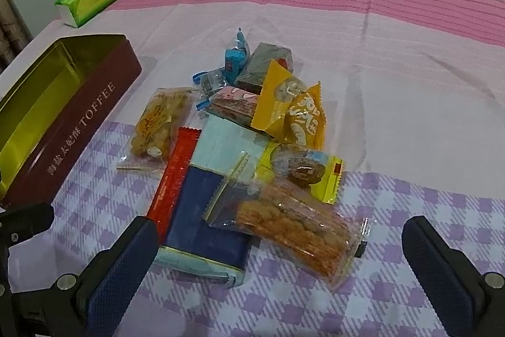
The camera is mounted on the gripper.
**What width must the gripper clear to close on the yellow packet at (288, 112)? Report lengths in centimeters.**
5.3 cm.

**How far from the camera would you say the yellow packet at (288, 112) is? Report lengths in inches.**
8.5 in.

